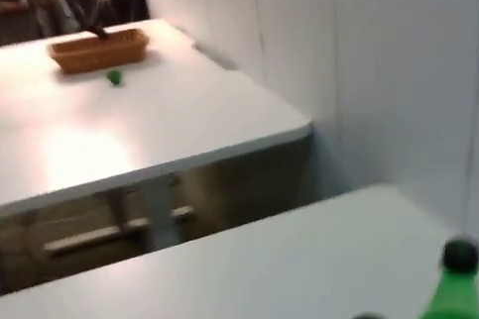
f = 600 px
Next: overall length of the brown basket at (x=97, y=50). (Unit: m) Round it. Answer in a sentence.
The maximum extent of the brown basket at (x=97, y=50) is roughly 0.26 m.
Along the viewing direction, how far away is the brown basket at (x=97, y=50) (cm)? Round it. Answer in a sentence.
The brown basket at (x=97, y=50) is at a depth of 180 cm.
